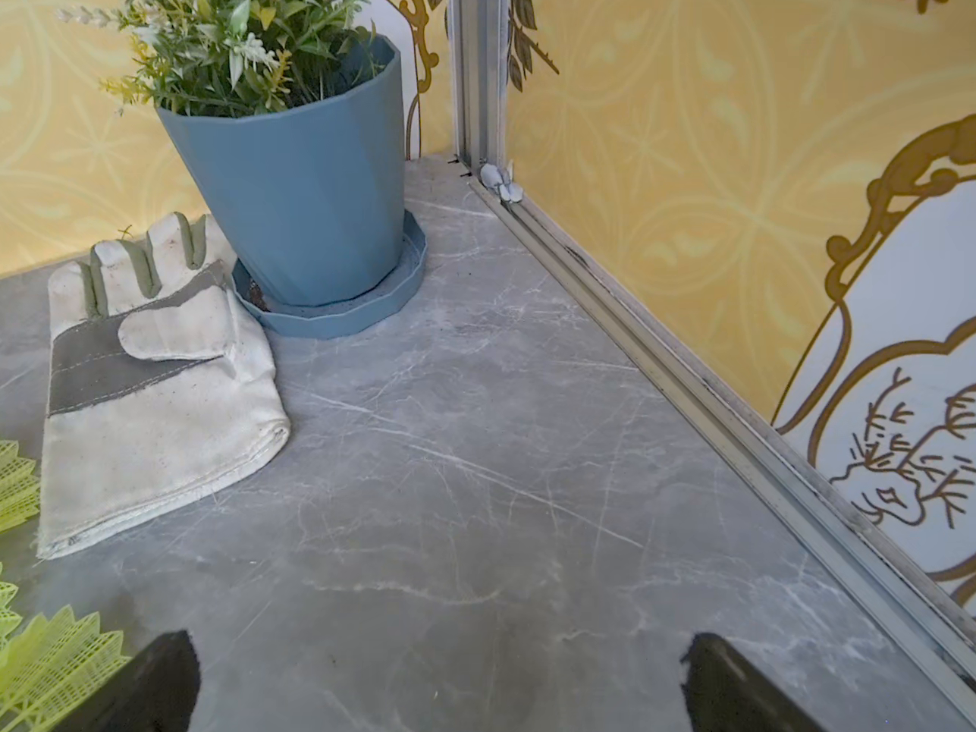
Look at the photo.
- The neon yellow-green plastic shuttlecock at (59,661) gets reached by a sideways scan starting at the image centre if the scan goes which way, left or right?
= left
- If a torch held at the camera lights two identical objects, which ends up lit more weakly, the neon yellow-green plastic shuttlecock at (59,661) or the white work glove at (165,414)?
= the white work glove
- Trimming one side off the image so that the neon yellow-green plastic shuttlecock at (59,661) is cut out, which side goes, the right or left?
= left
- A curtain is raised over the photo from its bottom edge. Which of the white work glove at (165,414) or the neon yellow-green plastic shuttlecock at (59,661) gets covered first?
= the neon yellow-green plastic shuttlecock
